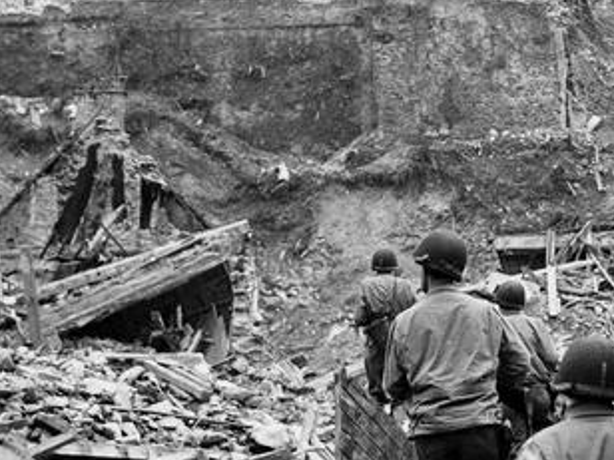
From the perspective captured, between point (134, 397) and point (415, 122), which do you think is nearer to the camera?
point (134, 397)

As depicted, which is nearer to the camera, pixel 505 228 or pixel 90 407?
pixel 90 407

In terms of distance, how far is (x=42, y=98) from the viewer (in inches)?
1426

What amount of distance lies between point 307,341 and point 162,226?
5676mm

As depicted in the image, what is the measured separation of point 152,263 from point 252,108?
1897 cm

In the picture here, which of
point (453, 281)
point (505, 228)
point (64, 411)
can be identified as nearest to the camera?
point (453, 281)

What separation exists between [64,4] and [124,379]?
2729cm

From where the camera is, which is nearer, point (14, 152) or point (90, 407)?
point (90, 407)

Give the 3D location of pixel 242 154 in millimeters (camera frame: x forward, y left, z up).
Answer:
(35838, 1420, 1662)

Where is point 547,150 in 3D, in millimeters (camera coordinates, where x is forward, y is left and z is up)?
(34794, -5097, 1697)

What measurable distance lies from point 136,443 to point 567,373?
5122 millimetres

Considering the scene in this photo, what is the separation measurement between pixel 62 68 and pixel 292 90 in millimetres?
5253

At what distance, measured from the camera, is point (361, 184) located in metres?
34.1

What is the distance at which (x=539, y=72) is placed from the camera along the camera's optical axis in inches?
1489

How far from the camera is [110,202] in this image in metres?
24.9

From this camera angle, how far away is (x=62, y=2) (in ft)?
135

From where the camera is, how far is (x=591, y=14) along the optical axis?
40.0 m

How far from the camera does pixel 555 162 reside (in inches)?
1366

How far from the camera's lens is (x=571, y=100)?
37.9 meters

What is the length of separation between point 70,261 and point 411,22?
1883 centimetres

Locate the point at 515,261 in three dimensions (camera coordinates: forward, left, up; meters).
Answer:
(26.57, -3.36, -0.51)

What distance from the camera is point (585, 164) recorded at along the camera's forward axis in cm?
3505

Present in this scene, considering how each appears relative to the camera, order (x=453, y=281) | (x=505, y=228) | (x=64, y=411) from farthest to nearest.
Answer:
(x=505, y=228) → (x=64, y=411) → (x=453, y=281)
